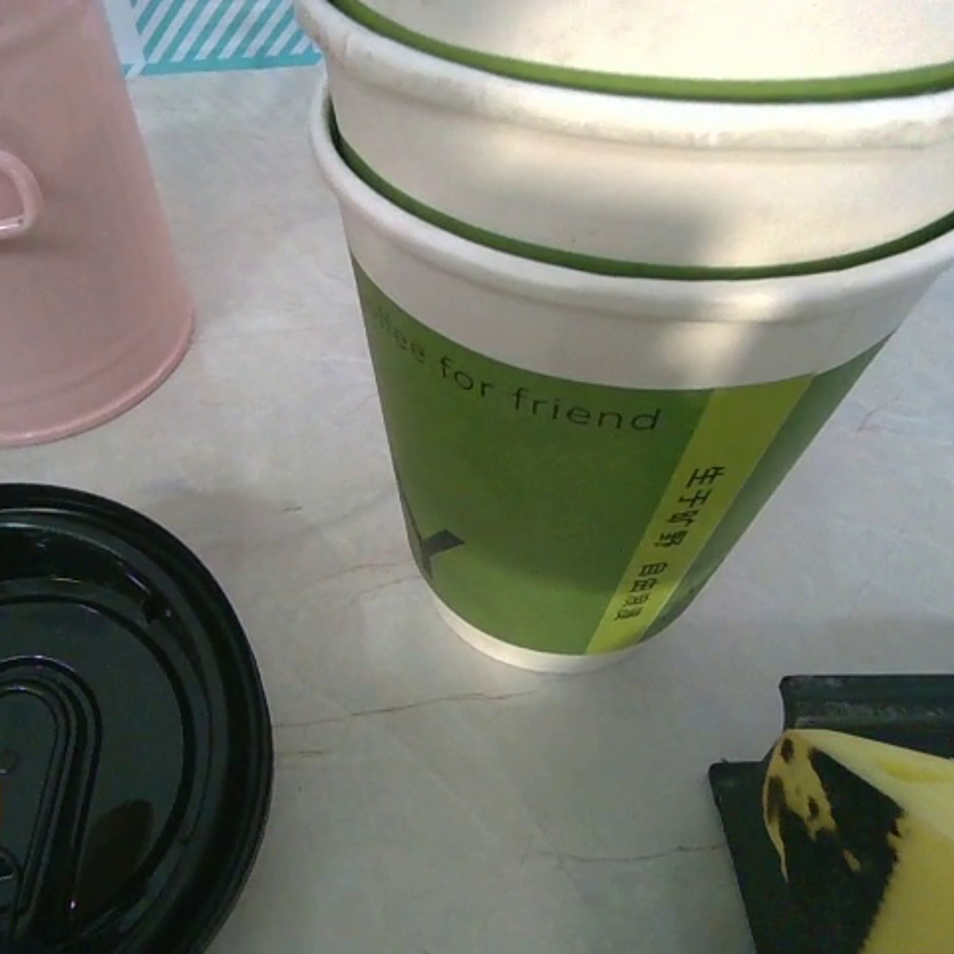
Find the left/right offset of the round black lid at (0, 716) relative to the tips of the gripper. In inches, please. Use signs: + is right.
-2.6

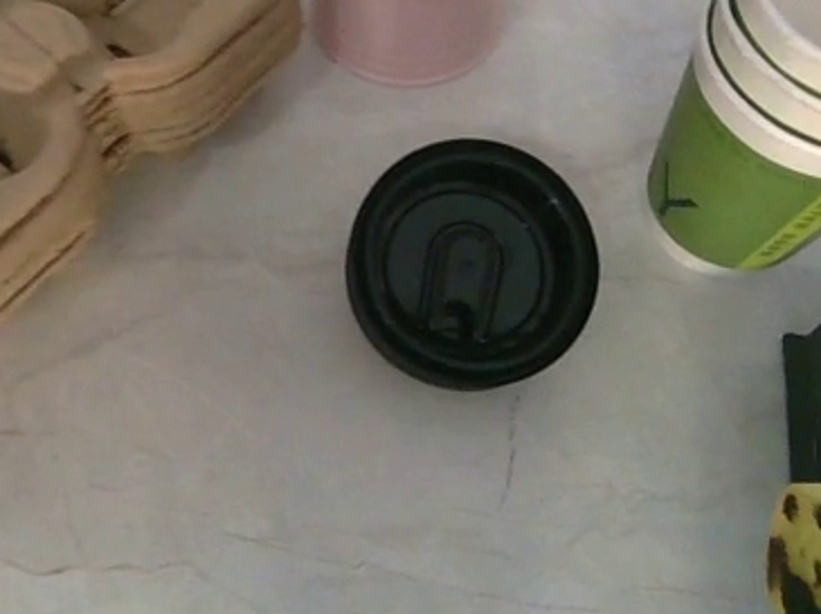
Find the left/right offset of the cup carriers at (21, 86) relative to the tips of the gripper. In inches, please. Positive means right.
-4.1

